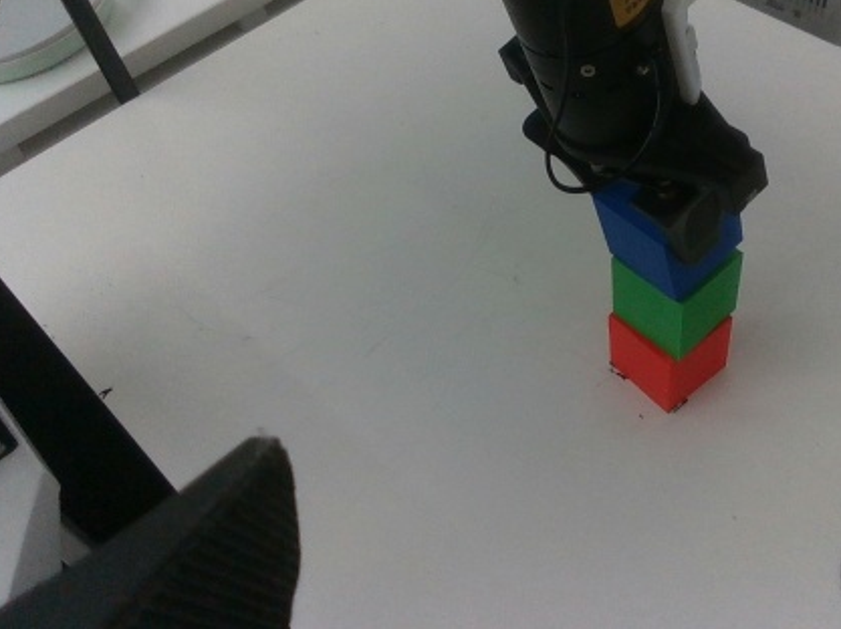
### Quick one: depth of the green cube at x=676, y=323 in centimetres?
About 46.5 cm

### What's the sideways correction so the jaws line up with the green cube at x=676, y=323 in centimetres?
Right: 7.0 cm

